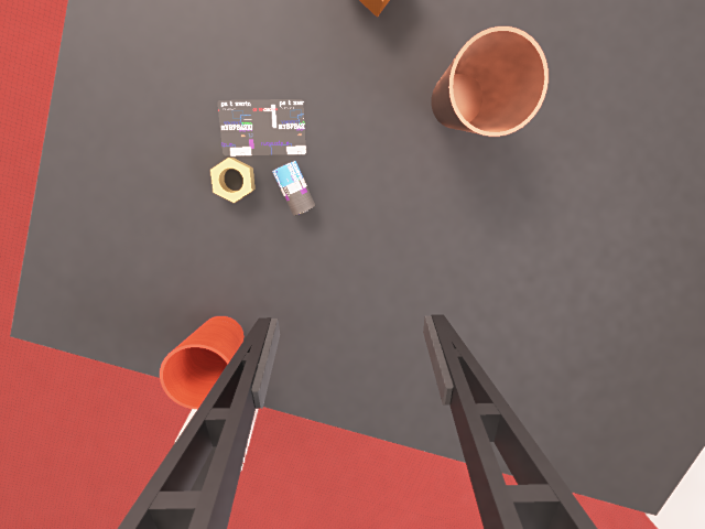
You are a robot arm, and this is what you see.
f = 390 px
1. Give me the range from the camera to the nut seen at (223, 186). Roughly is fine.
40 centimeters
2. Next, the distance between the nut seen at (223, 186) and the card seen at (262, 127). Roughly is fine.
7 centimeters
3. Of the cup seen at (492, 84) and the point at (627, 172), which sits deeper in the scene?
the point at (627, 172)
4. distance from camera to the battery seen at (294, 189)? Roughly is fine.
40 centimeters
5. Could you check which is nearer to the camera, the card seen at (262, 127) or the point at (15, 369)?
the card seen at (262, 127)
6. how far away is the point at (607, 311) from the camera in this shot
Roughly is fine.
48 centimeters
